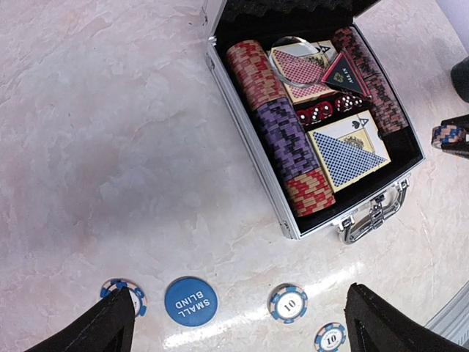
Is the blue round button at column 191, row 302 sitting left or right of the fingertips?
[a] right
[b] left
b
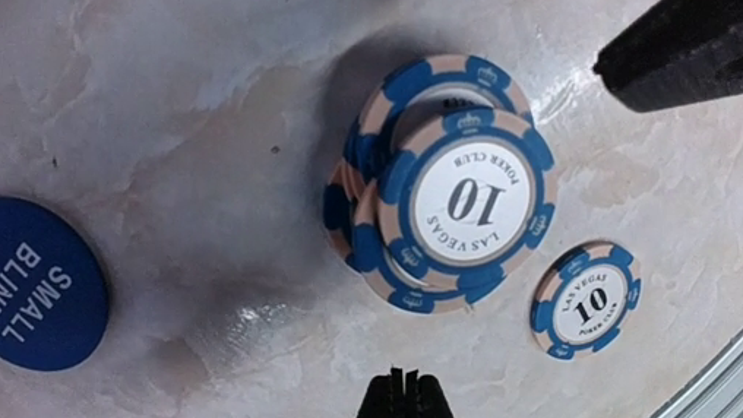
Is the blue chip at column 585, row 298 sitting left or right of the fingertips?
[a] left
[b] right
b
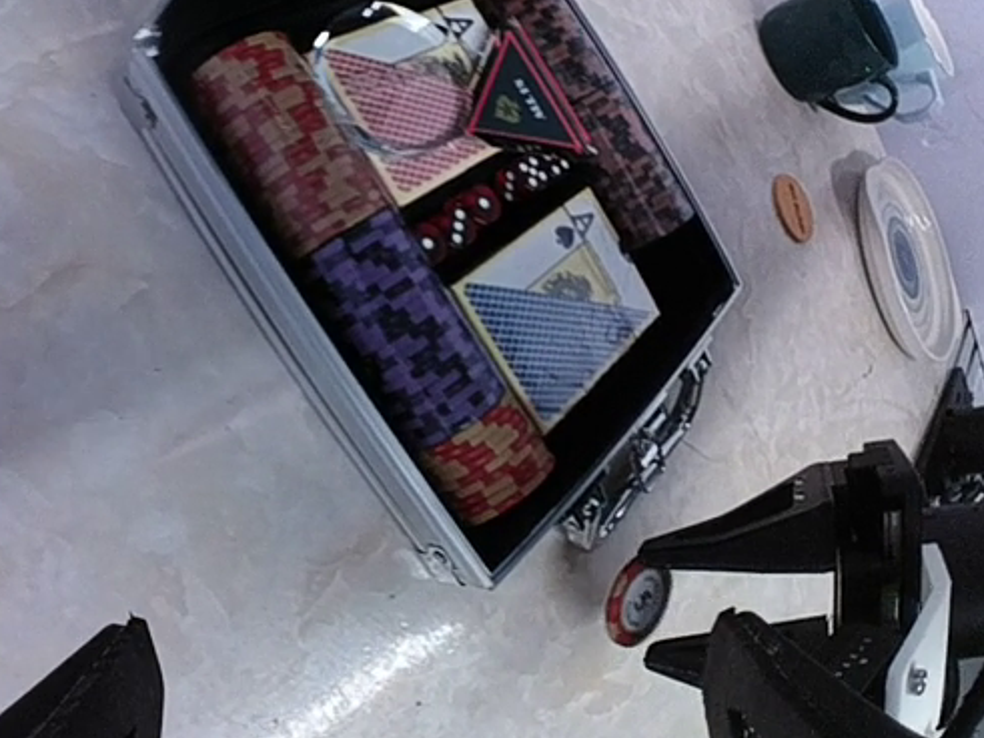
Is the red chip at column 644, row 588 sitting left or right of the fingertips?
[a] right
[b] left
a
